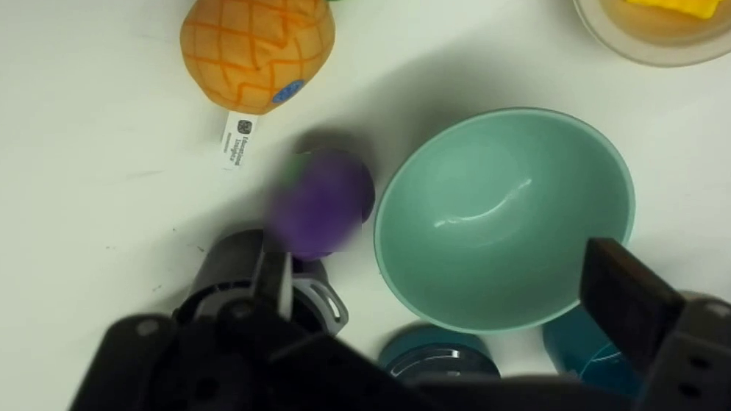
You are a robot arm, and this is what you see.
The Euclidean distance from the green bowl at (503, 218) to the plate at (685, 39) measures 173 mm.
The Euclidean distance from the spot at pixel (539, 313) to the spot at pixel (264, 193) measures 226 mm.
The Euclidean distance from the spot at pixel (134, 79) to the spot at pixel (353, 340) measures 301 mm.
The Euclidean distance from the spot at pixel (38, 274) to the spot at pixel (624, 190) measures 462 mm.
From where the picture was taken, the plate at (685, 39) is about 374 mm away.
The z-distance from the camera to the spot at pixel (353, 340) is 514 mm.
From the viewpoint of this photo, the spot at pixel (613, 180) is 358 mm away.
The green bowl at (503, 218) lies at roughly 438 mm from the camera.
